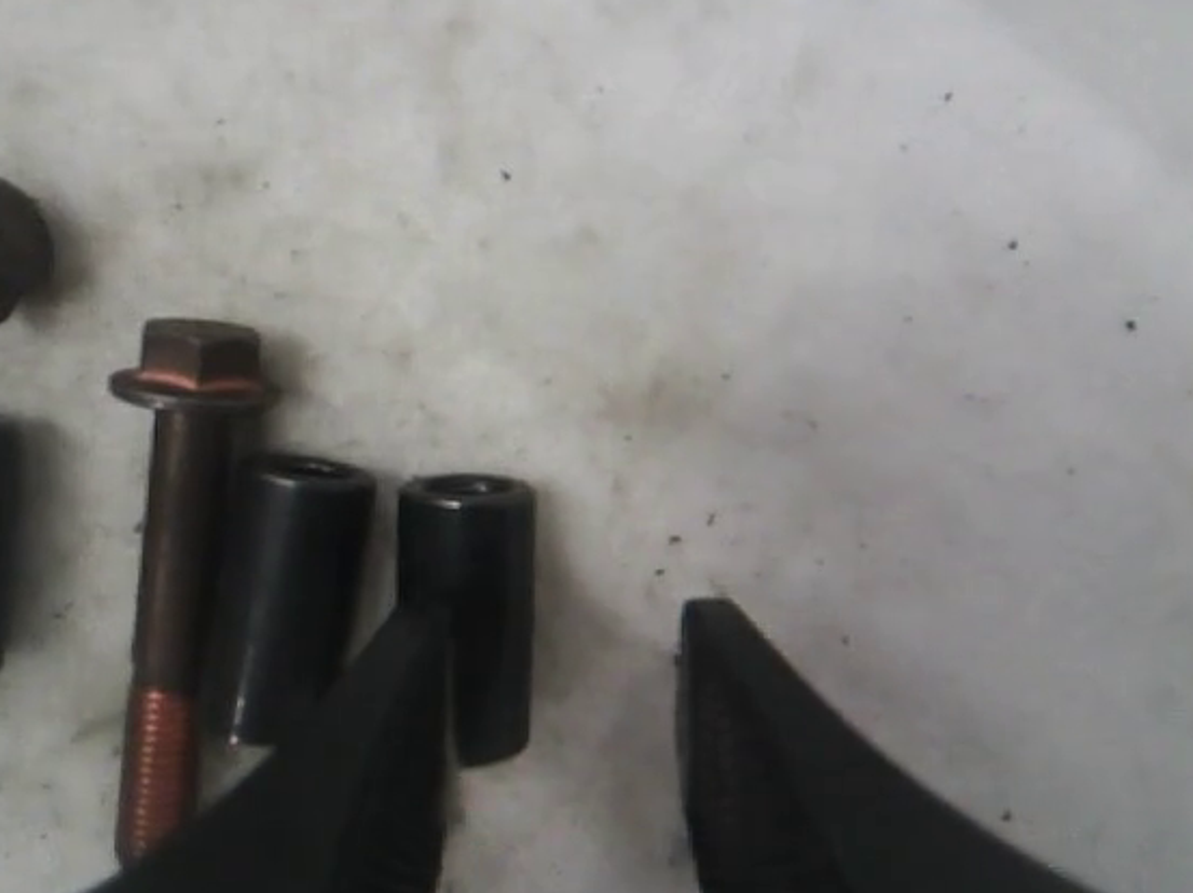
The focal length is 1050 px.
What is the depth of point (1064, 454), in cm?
14.1
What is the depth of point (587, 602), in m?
0.144
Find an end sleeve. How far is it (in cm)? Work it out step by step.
Position in the image: (469, 613)
Endpoints: (467, 473), (467, 766)
Apparent size = 766 - 473 = 293 px
Physical size ≈ 3.6 cm
Depth = focal length · physical size / apparent size = 1050 · 3.6 / 293 = 12.9 cm
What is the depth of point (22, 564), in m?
0.145
